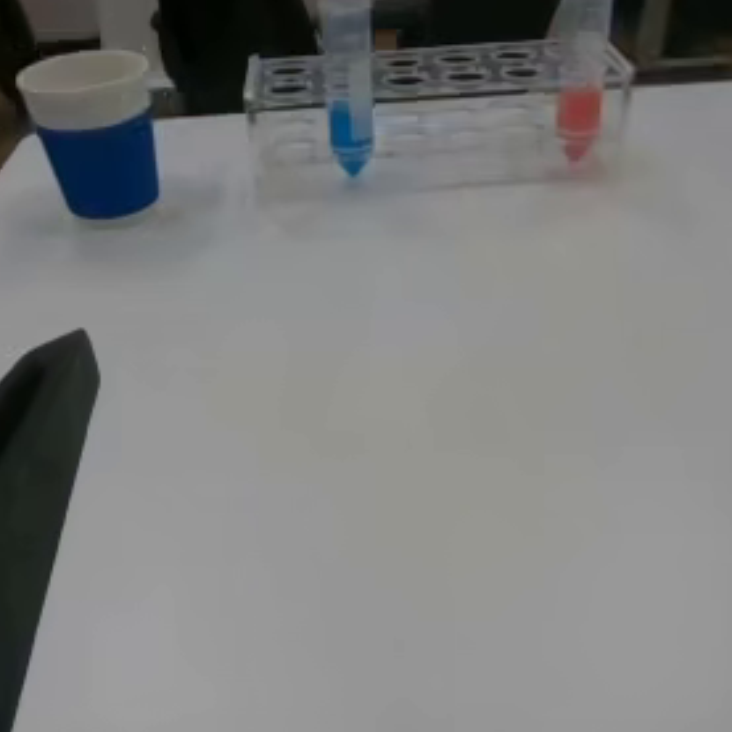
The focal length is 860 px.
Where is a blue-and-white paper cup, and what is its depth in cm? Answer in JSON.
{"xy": [85, 85], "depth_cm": 53.0}
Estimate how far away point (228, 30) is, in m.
1.229
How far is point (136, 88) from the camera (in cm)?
49.5
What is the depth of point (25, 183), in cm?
59.2
